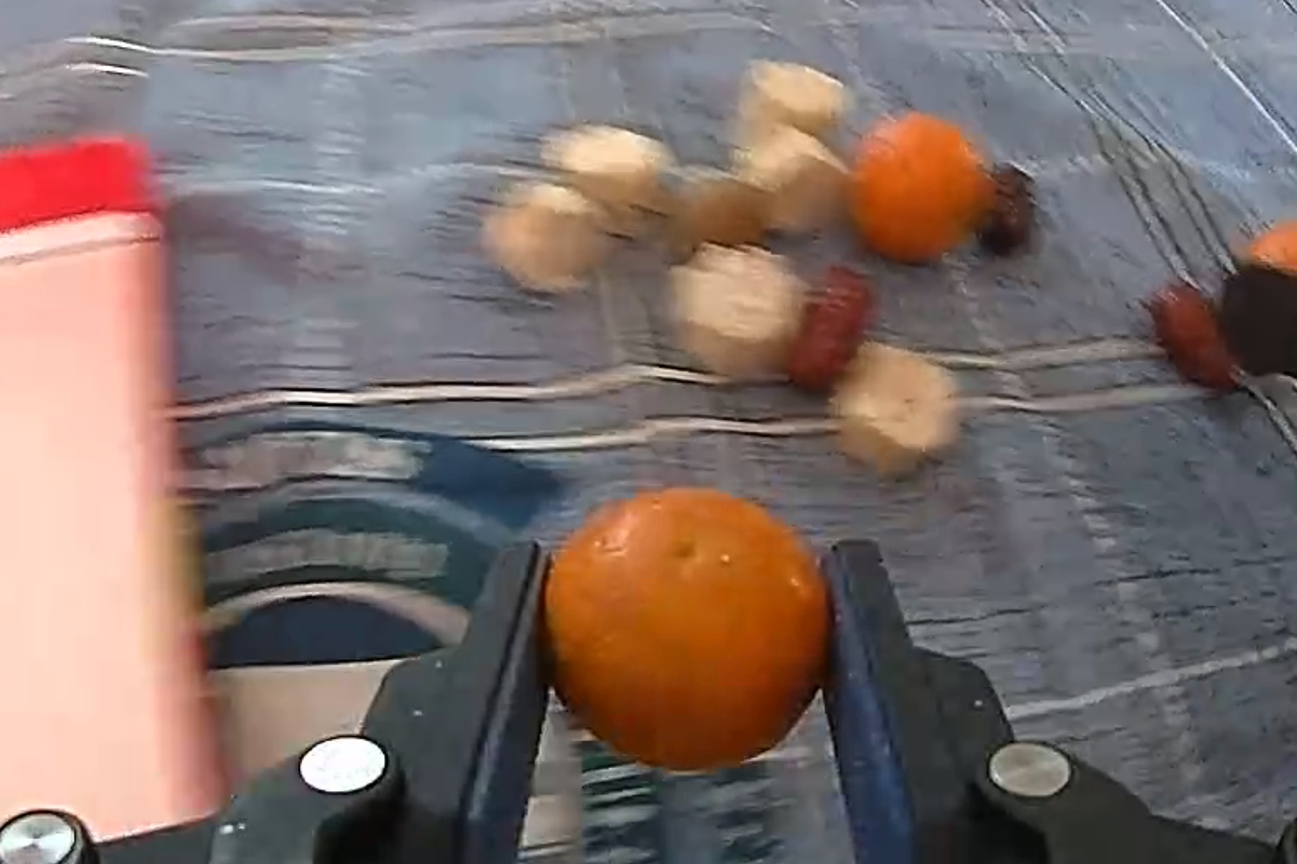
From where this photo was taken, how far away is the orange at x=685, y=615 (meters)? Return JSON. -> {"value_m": 0.101}
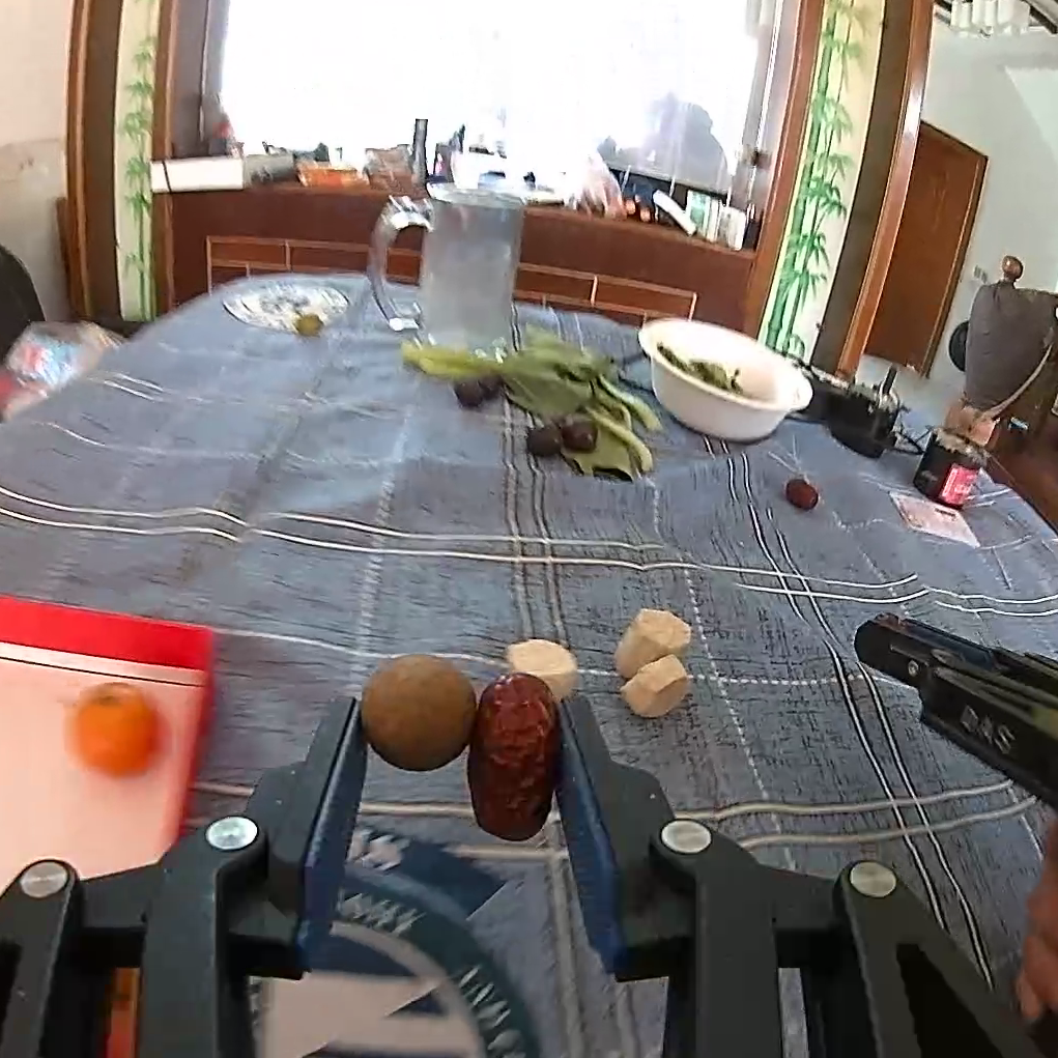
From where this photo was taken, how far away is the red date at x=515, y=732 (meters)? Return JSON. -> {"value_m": 0.107}
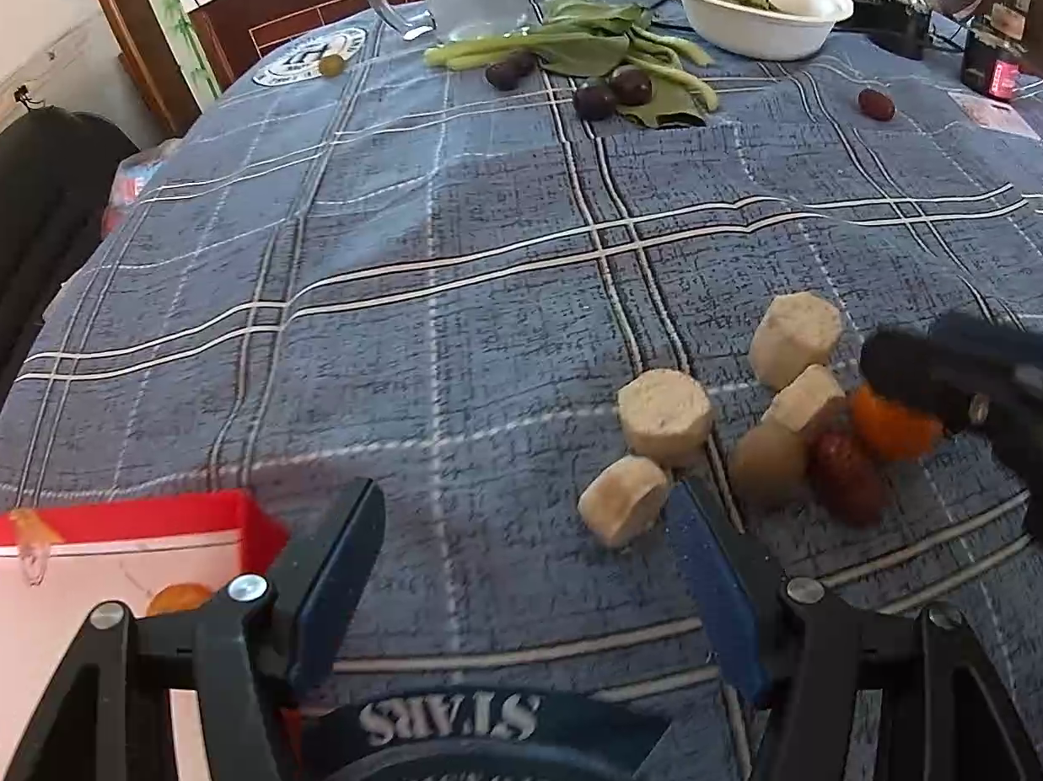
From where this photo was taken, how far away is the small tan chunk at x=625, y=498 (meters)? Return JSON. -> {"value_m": 0.125}
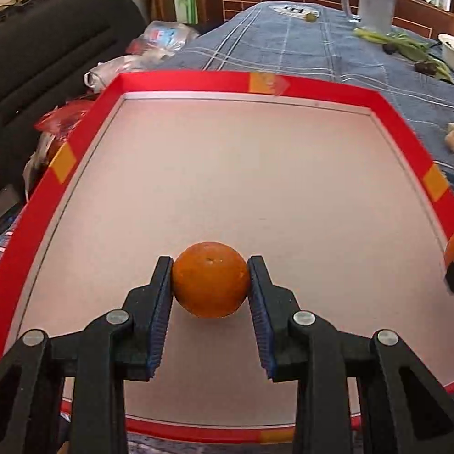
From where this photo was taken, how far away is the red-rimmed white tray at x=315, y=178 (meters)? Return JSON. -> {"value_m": 0.183}
